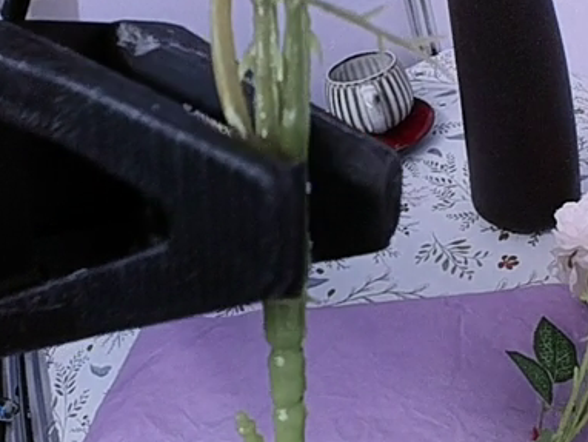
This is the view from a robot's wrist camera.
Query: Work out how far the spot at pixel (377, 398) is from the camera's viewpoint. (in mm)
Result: 329 mm
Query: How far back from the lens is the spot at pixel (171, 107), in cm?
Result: 6.2 cm
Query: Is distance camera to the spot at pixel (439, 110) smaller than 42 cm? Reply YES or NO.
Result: NO
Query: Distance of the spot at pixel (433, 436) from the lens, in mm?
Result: 293 mm
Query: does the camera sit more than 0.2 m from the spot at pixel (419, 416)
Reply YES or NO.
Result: YES
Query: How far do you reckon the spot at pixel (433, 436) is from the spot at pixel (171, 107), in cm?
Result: 29.1 cm
